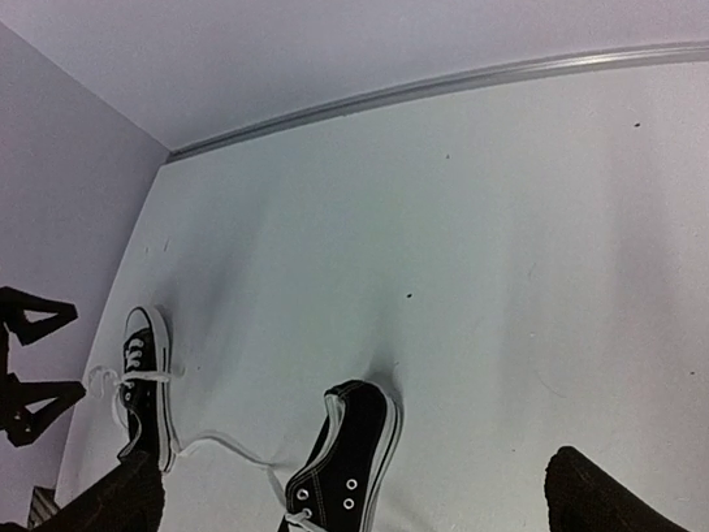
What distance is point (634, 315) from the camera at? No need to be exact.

31 cm

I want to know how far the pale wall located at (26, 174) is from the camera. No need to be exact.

64 cm

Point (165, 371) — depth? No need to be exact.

57 cm

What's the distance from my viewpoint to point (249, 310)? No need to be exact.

54 cm

